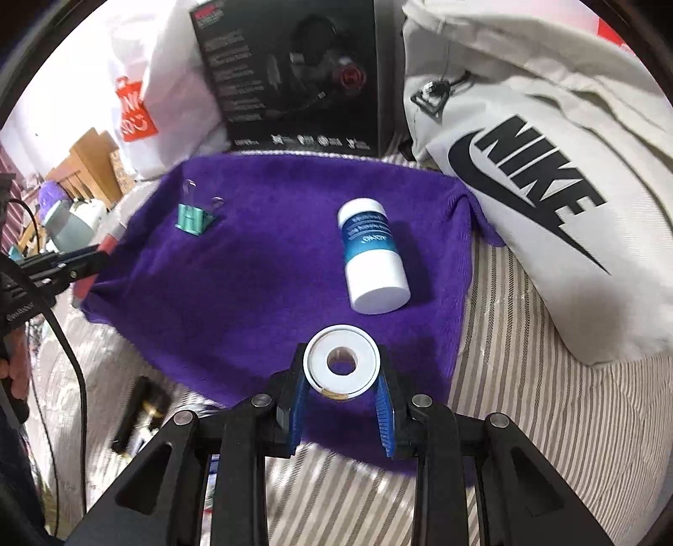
<question>How far off is pixel 251,433 from whoever took this picture, in meters? No need to be exact.</question>
<answer>Estimated at 0.06 m.</answer>
<question>Give the depth of pixel 290,488 relative to the camera. (Unit: meters) No need to be exact.</question>
<answer>Roughly 0.12 m.</answer>
<question>I'm trying to tell which is farther from the camera, pixel 257,130 or pixel 549,264.</question>
<answer>Pixel 257,130 is deeper.</answer>
<question>Tell me how far into the scene pixel 401,440 sits, measured from the camera. (Unit: meters) No need to be exact.</question>
<answer>It's roughly 0.06 m from the lens.</answer>
